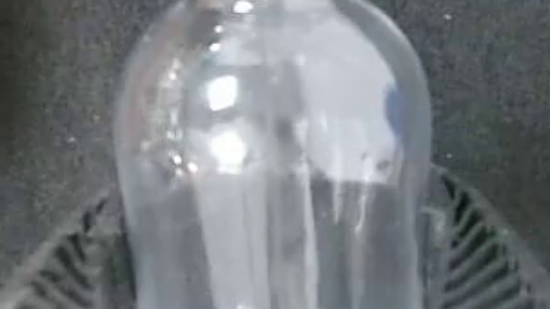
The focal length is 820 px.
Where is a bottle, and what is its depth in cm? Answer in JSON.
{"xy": [275, 119], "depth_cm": 11.0}
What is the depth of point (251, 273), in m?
0.112
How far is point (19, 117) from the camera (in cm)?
16.6
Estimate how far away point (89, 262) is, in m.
0.112
